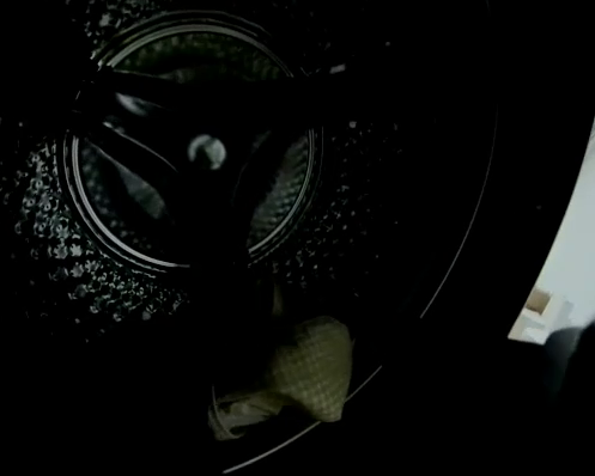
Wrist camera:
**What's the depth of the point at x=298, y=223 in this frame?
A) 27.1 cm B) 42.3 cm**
B

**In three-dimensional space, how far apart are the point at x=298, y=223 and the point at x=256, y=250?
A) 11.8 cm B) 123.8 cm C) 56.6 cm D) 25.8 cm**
A

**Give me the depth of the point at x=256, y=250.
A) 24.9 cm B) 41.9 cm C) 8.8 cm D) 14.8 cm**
B

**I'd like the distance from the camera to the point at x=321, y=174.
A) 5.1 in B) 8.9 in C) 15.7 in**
C

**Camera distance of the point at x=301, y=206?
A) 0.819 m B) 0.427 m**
B

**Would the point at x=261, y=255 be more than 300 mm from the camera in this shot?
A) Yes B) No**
A

